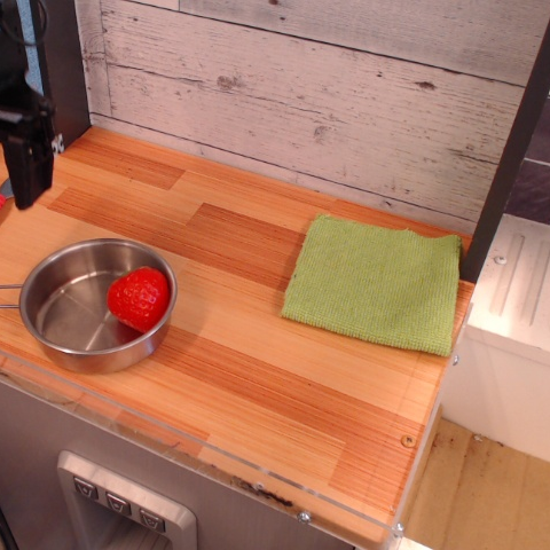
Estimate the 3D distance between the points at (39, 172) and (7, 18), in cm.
8.5
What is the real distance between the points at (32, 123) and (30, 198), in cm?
4.5
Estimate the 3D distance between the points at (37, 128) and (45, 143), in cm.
0.9
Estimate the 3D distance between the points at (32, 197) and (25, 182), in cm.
1.3
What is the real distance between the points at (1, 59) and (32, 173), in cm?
6.2
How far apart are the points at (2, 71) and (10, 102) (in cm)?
2.0
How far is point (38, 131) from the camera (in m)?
0.37
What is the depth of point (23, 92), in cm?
37.4
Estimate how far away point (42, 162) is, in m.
0.40
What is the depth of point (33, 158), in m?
0.38
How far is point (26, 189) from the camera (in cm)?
38.9
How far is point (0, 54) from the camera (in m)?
0.37
